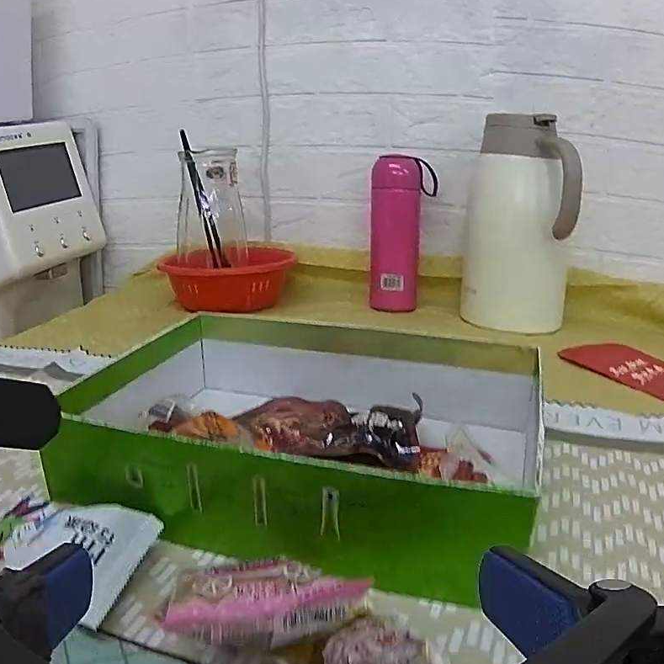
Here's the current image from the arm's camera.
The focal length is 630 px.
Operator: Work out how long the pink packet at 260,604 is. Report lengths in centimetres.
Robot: I'd guess 7.3 centimeters.
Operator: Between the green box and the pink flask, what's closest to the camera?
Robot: The nearer one is the green box.
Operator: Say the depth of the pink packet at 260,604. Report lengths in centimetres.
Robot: Around 22.6 centimeters.
